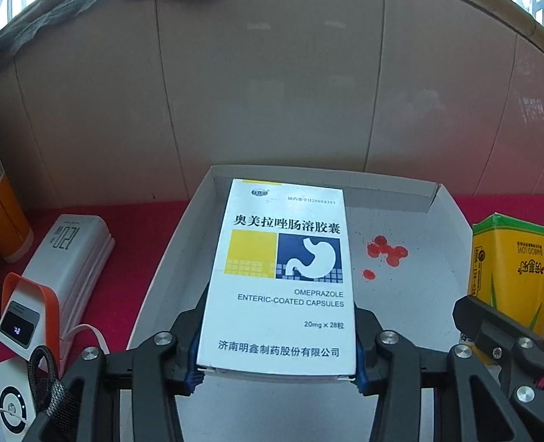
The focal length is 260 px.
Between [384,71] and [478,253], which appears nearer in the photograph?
[478,253]

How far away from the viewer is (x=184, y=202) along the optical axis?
279 mm

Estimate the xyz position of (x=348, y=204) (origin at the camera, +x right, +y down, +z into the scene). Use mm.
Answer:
(81, -17, 267)

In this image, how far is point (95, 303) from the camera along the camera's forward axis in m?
0.177

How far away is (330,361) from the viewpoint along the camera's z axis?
70mm

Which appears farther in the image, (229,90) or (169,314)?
(229,90)

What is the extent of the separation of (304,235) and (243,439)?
5.15 inches

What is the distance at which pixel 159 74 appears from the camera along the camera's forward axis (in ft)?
0.619

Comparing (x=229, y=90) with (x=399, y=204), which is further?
(x=399, y=204)

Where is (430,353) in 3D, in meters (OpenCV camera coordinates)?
(0.054, 0.045, 0.068)

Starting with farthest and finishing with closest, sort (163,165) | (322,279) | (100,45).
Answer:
(163,165) > (100,45) > (322,279)

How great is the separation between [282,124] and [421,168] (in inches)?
6.83

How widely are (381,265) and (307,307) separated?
15.6 centimetres

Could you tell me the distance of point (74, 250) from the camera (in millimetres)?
171

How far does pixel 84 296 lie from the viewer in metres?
0.169

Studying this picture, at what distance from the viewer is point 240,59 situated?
0.616ft

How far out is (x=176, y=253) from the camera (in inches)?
7.23

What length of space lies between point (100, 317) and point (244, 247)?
169mm

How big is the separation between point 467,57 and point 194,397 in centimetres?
38.7

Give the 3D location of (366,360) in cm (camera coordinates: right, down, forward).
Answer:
(2.9, 4.4, 6.8)

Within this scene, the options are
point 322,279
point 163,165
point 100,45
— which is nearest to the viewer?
point 322,279

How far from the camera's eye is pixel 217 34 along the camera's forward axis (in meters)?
0.171

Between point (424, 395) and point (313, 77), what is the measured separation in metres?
0.268
